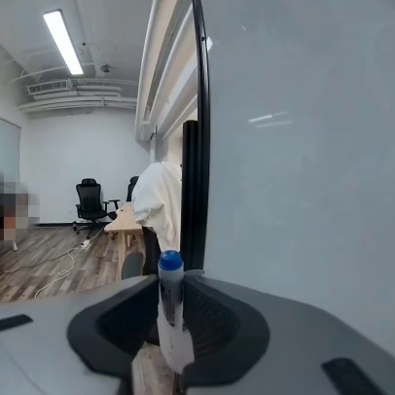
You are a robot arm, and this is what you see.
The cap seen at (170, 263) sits 10cm from the camera.
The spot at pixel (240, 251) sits 13cm from the camera.
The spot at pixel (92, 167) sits 258cm from the camera.
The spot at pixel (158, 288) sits 9cm from the camera.
